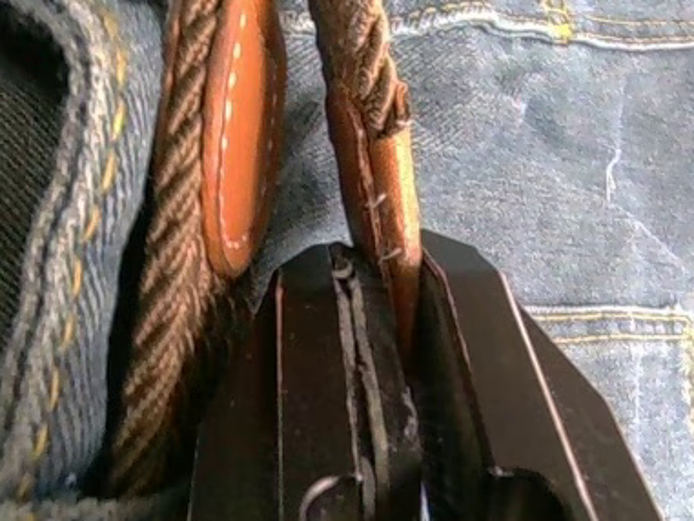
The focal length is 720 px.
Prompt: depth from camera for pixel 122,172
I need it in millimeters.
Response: ~69 millimeters.

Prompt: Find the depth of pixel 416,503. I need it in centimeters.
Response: ~6.8 centimeters.

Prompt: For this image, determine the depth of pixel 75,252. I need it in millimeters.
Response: ~65 millimeters.

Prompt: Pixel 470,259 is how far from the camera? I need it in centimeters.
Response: ~8.0 centimeters.

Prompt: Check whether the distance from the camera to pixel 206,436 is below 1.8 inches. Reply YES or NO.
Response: NO.

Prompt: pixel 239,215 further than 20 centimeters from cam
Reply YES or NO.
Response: NO.

